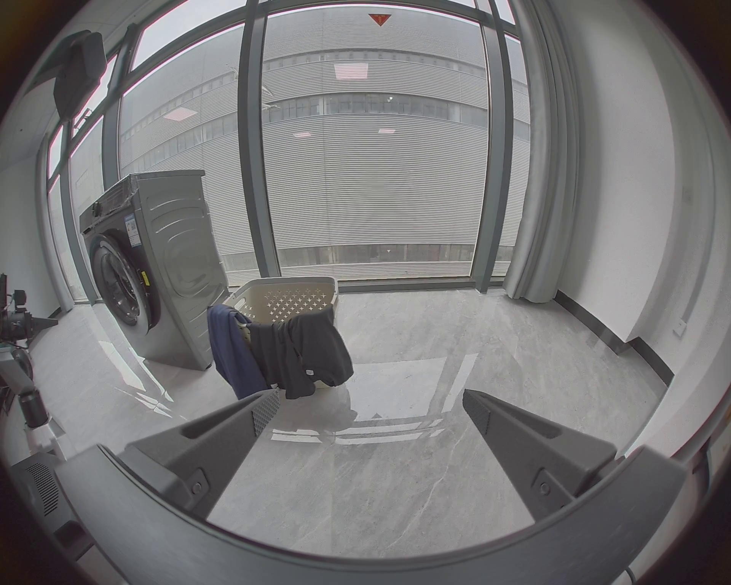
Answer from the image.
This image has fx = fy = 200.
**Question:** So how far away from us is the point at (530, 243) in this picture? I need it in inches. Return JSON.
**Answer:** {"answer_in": 39}

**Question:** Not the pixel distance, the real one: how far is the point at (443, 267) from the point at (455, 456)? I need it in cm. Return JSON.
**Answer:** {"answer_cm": 120}

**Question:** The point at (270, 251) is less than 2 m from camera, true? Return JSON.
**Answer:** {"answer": true}

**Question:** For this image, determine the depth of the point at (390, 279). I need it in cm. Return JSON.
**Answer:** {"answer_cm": 141}

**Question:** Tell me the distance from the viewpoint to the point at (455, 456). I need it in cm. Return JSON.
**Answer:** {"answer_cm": 45}

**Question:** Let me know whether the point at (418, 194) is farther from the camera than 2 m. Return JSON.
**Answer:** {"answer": false}

